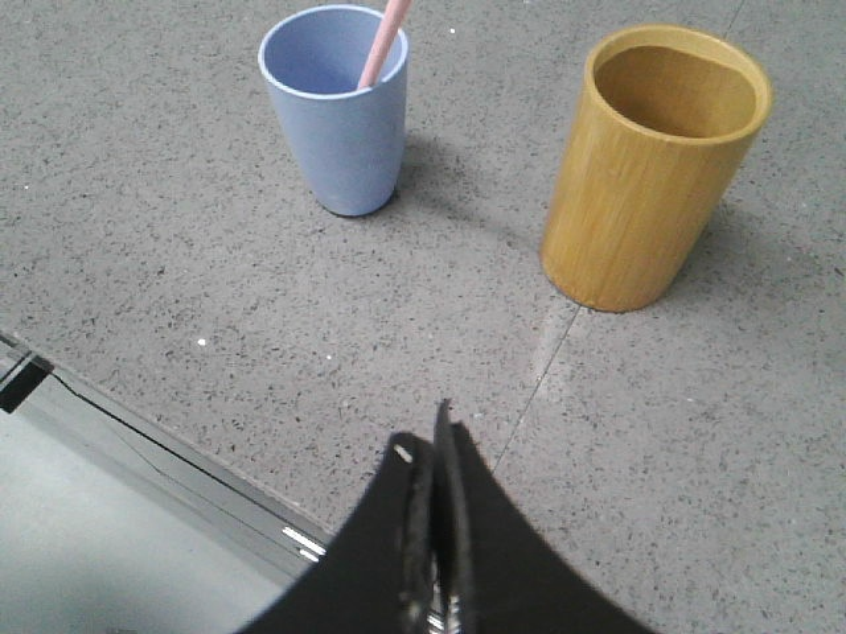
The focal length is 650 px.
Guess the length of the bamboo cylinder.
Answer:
14.7cm
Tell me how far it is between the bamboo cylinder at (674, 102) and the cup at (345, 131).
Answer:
16.9cm
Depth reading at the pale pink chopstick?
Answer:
29.1cm
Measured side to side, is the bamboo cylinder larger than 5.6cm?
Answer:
Yep
